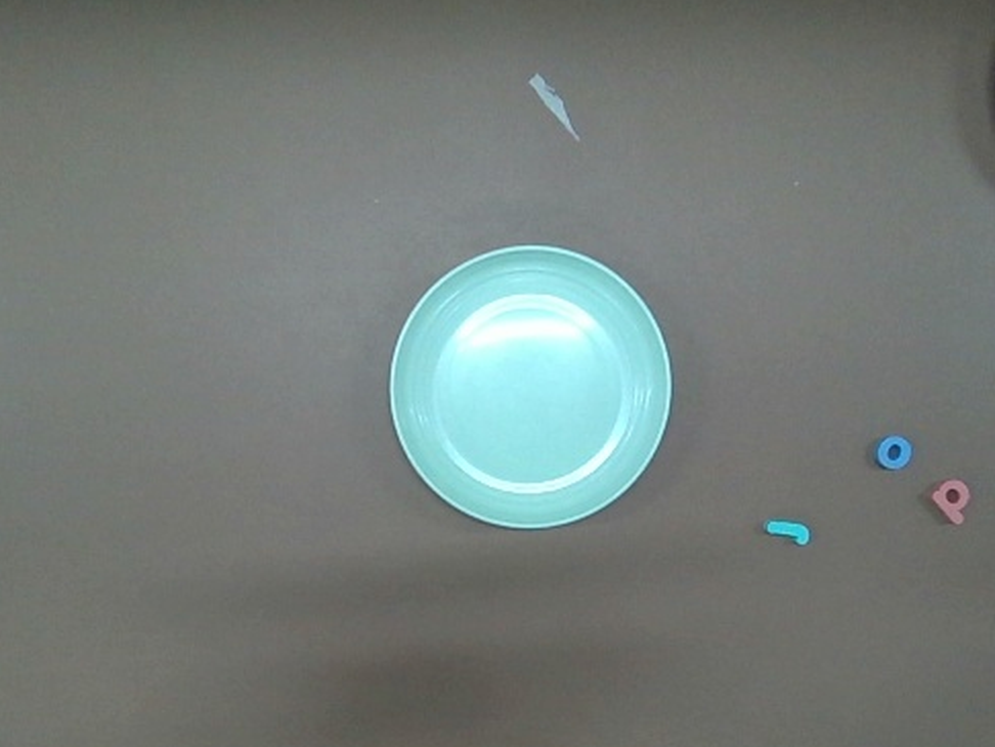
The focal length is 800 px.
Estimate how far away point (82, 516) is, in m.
0.585
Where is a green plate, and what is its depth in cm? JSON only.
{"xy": [529, 365], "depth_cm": 57.3}
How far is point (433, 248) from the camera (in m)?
0.567
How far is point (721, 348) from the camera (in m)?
0.581
